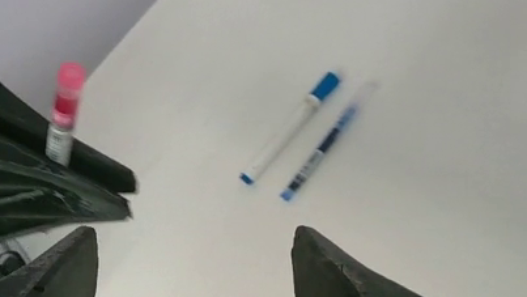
Would a sideways shift to the camera's left take the gripper away from or toward the blue pen near (366,90)?
=> Away from.
If the blue pen near (366,90) were moved to the opposite side of the gripper, would it then be to the right of the gripper from the camera's view?
=> No.
If a rail moved the gripper sideways until it reached the white pen near (331,80), would it carry the gripper left or right in the camera image?
=> Right.
